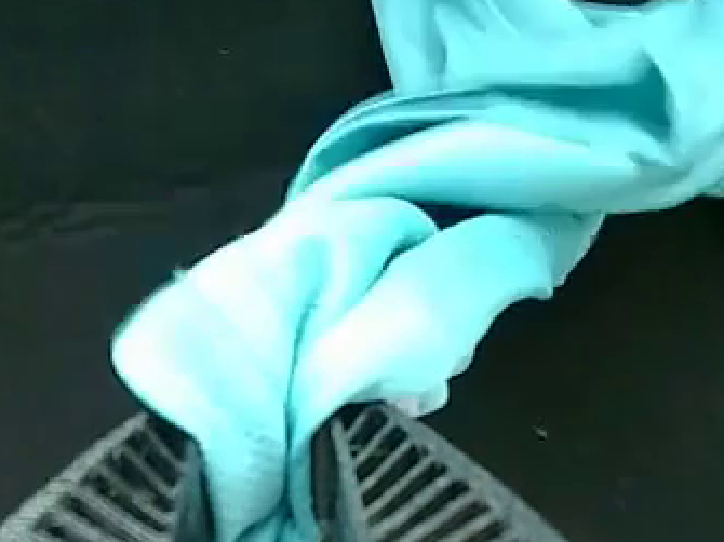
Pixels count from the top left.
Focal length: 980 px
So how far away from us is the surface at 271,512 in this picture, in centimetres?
13.3 centimetres

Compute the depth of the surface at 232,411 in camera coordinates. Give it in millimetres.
124 millimetres

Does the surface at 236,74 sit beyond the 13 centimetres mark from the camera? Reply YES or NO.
YES

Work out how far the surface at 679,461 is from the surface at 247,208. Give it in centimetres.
16.0 centimetres

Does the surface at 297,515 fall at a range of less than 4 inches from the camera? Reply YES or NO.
NO

